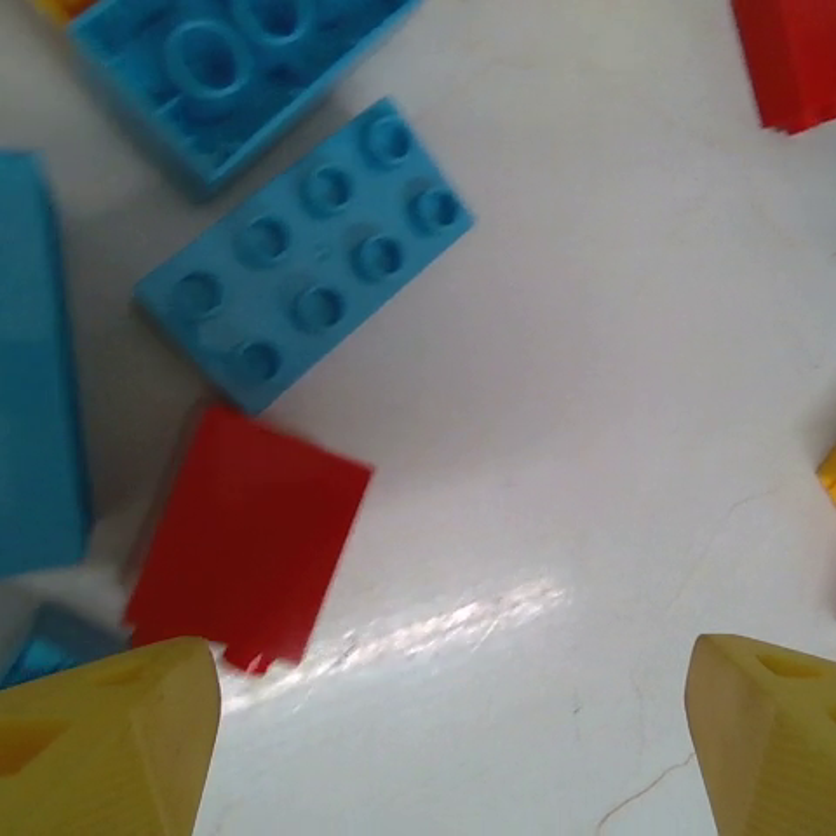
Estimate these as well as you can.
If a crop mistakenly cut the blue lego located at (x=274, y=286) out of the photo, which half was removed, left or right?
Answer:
left
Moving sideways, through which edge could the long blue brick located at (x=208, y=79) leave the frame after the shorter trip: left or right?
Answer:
left
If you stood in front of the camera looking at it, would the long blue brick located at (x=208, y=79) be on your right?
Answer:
yes
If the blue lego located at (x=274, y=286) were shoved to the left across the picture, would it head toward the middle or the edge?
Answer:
the edge
